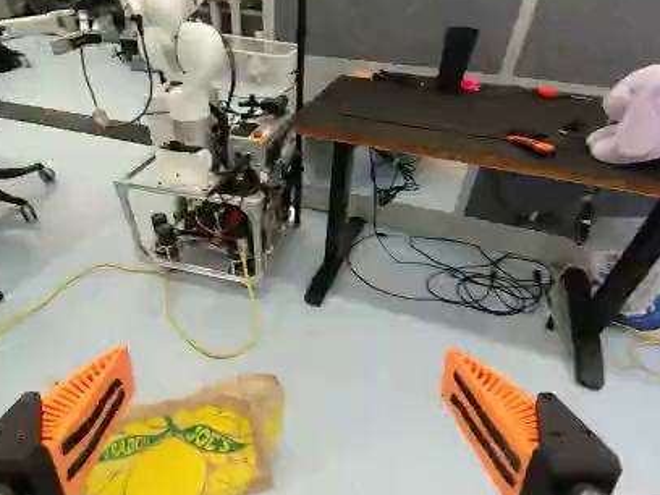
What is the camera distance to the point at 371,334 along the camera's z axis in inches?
50.10

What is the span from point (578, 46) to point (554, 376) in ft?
3.212

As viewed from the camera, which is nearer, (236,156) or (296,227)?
(236,156)

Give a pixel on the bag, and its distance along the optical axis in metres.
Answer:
[175, 478], 0.752 metres

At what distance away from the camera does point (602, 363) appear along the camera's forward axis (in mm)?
1210

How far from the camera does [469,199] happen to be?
1.595m

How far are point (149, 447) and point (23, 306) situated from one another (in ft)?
2.953

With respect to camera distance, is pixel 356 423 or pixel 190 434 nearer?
pixel 190 434

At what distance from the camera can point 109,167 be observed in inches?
82.72

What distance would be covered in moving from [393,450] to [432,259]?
82.5 centimetres

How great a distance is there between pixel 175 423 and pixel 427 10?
138.2 cm

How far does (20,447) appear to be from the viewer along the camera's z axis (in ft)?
0.335

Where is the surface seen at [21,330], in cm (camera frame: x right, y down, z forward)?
(-101.9, 27.5, 116.4)

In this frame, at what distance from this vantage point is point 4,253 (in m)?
1.469

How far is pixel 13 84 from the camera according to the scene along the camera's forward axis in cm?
321.7

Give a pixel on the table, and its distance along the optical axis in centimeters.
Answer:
(450, 118), 107.5 centimeters

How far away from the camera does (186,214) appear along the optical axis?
54.74 inches

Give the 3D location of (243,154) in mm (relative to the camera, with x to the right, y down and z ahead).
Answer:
(-273, -291, 1231)

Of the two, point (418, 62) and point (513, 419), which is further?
point (418, 62)
